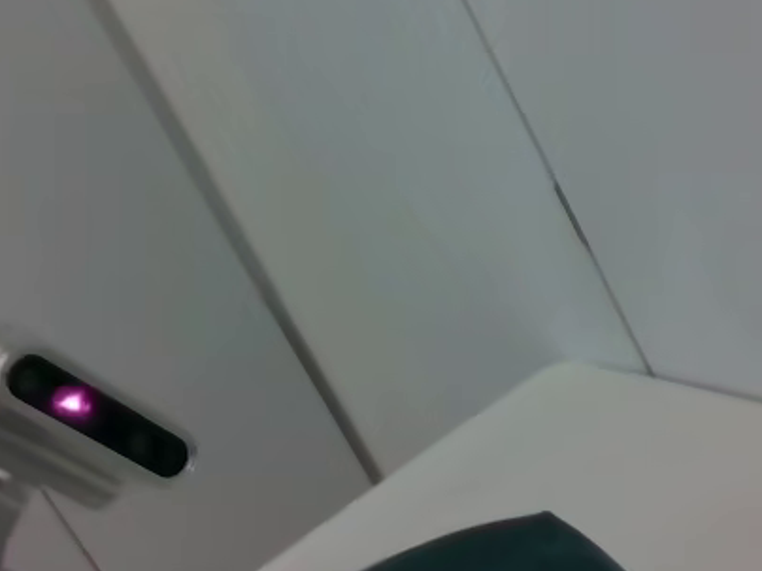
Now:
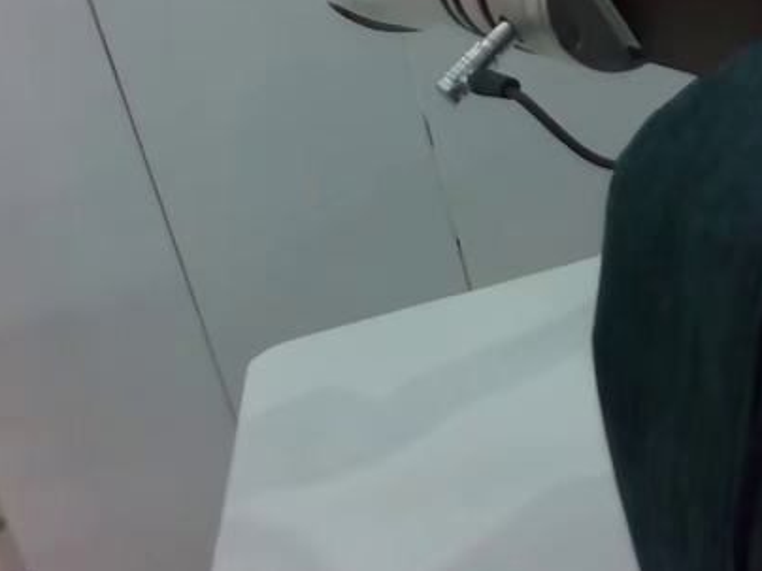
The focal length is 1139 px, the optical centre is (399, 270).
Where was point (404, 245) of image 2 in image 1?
out of view
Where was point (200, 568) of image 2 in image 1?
out of view
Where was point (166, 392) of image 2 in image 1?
out of view
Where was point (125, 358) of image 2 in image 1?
out of view
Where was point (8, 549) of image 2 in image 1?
out of view
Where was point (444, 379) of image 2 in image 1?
out of view
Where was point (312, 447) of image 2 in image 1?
out of view
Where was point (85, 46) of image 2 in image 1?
out of view
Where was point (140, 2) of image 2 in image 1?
out of view
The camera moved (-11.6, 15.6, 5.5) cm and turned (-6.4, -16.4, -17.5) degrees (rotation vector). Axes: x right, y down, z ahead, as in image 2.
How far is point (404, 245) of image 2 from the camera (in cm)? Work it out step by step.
Match in image 1: out of view, so can't triangulate
Depth by eye ≈ 153.5 cm
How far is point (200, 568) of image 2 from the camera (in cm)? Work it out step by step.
Match in image 1: out of view, so can't triangulate
Depth by eye ≈ 172.9 cm
